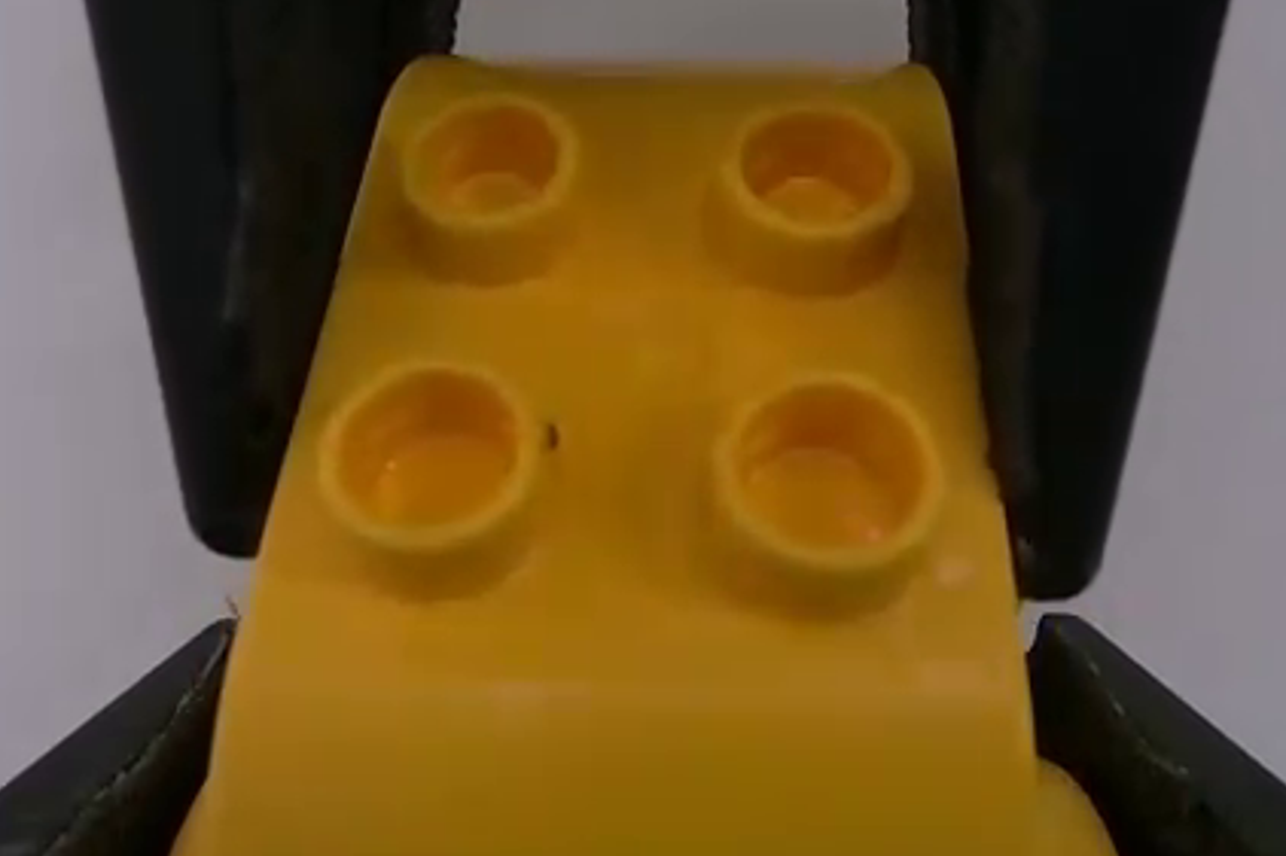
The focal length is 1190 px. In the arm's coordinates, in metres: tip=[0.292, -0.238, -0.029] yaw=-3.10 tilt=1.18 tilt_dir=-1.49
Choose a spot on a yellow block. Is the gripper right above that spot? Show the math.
Yellow block: pixel (638, 571)
Where the gripper would land: (623, 692)
Gap right in the picture ≈ 0.005 m
Gap up in the picture ≈ -0.010 m (measured parallel to the ground, though from here the point appears above the landing spot)
Picture right, in the arm's axes = (cos(yaw), sin(yaw)) = (cos(-3.10), sin(-3.10)) = (-0.999, -0.042)
Picture up, in the arm's axes = (-sin(yaw), cos(yaw)) = (0.042, -0.999)
Move = gap right × picture right + gap up × picture up = 0.005 × (-0.999, -0.042) + (-0.010) × (0.042, -0.999) = (-0.005, 0.010) m
Target = tip + move = (0.292, -0.238) + (-0.005, 0.010) = (0.287, -0.228) m
Distance to move = √((-0.005)² + 0.010²) = 0.011 m
Lined up (within 0.02 m)? 0.011 < 0.02, so yes
